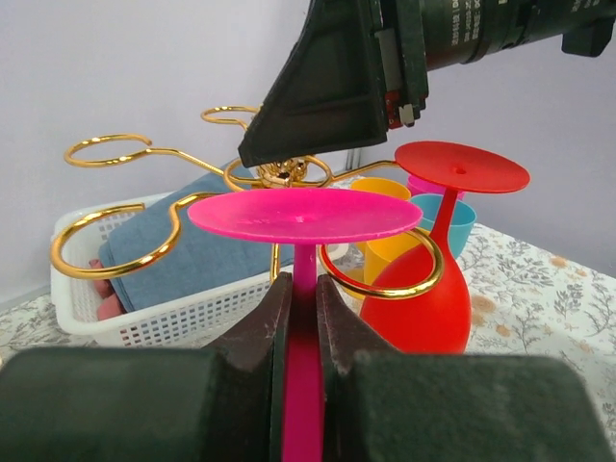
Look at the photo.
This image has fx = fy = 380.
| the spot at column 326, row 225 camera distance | 123 millimetres |
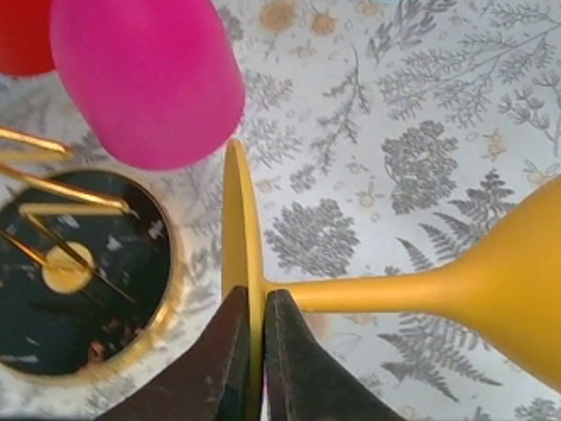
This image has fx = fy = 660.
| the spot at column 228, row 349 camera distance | 103 millimetres |
